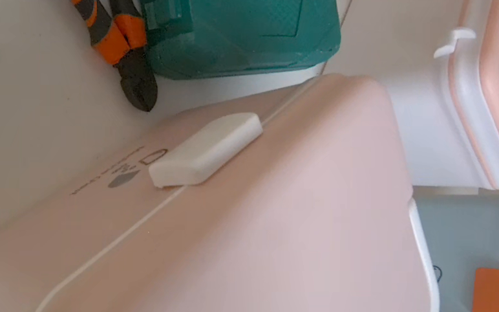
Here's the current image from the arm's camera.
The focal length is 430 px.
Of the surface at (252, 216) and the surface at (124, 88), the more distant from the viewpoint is the surface at (124, 88).
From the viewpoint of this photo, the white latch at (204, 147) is 17cm away.
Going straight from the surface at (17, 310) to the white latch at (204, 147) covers 9cm.
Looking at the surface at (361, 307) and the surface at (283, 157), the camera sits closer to the surface at (283, 157).
